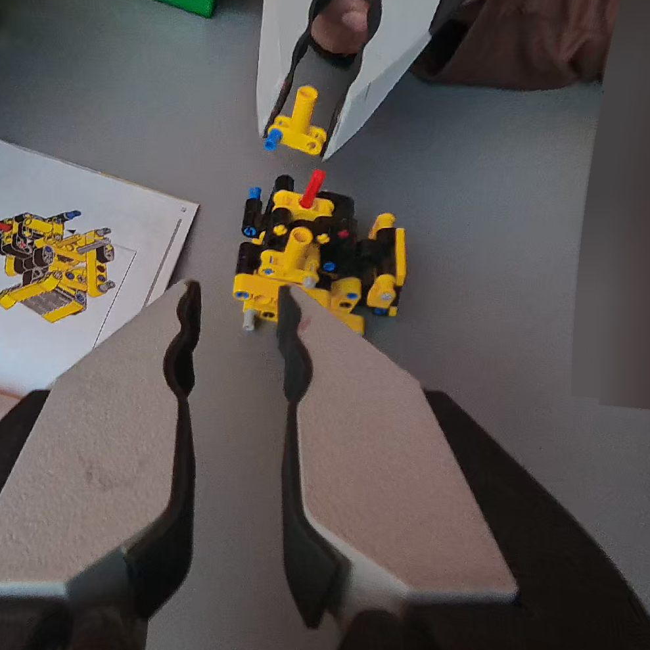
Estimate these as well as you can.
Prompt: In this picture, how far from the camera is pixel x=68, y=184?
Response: roughly 0.23 m

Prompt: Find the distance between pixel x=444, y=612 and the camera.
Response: roughly 0.06 m

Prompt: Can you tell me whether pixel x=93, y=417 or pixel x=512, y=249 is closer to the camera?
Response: pixel x=93, y=417

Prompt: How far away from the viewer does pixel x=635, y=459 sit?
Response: roughly 0.26 m

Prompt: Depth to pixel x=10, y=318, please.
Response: roughly 0.19 m

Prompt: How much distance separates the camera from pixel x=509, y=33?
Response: roughly 0.35 m

